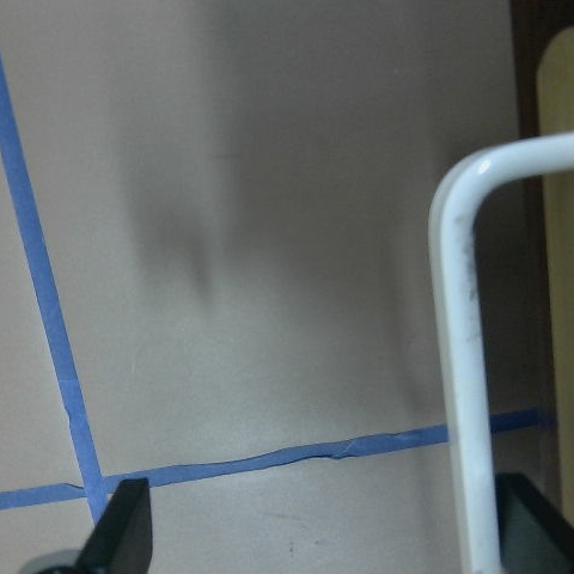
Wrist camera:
The white handle at pixel [460, 358] lies roughly 65 millimeters from the fingertips.
